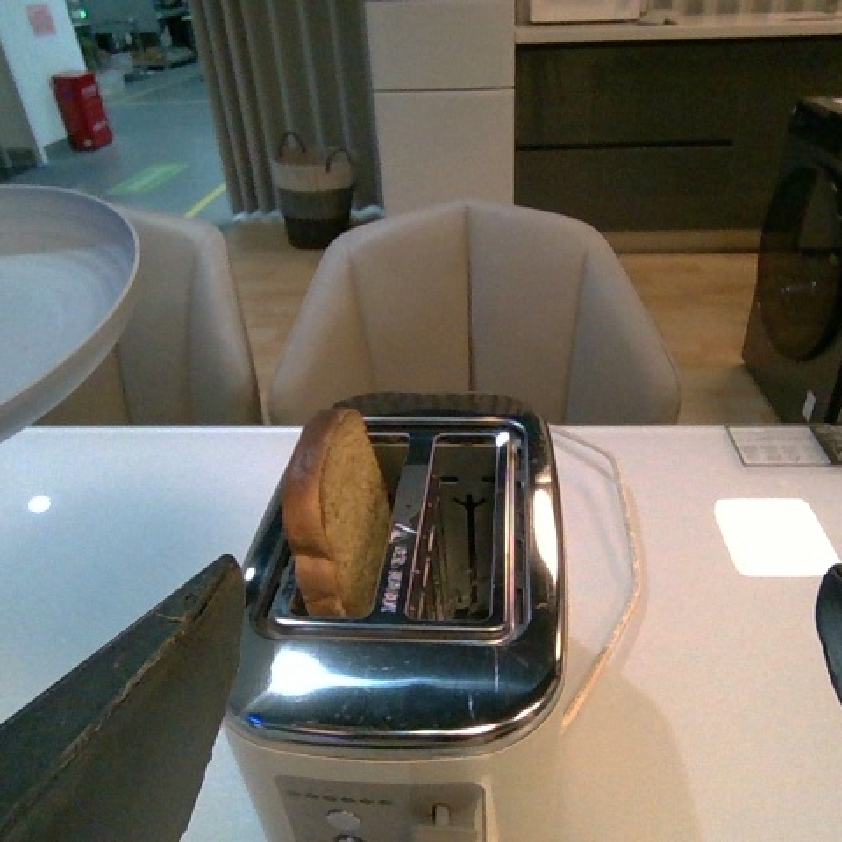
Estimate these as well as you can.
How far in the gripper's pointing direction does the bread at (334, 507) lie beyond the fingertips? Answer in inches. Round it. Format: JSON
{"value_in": 7}

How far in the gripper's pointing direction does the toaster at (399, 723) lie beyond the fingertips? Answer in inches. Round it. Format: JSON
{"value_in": 4}

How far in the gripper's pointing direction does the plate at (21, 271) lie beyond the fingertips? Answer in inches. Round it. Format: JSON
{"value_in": 9}

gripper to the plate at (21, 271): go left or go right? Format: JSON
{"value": "left"}

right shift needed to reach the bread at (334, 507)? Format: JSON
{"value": false}

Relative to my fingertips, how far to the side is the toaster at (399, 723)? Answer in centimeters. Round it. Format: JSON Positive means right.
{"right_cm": -4}

